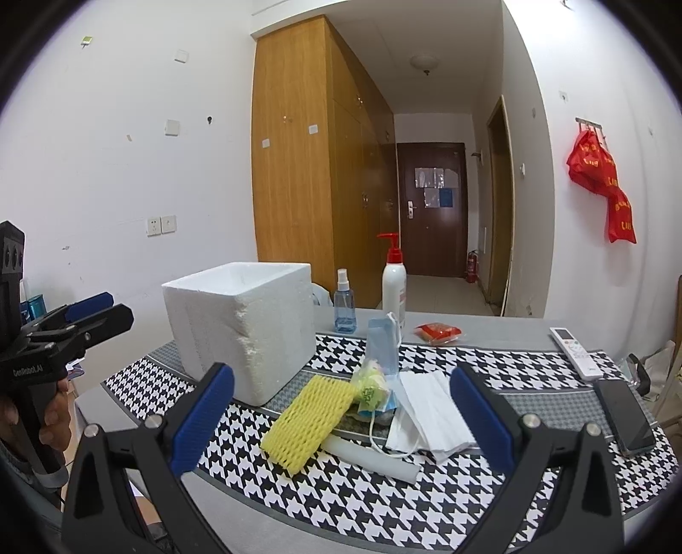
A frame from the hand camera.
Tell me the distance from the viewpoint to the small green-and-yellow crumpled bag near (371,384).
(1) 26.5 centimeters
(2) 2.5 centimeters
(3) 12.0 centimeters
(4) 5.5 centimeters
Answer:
1
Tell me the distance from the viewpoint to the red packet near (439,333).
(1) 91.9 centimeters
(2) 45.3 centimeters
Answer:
2
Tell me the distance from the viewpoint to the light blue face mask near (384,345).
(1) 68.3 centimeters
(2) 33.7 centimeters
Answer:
2
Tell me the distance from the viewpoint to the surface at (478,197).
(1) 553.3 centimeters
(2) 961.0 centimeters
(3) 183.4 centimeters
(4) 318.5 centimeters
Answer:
4
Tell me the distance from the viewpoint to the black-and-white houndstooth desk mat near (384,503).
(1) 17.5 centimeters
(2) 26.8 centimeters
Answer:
1
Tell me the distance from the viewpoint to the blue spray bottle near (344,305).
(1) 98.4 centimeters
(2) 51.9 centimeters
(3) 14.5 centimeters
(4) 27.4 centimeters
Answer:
2
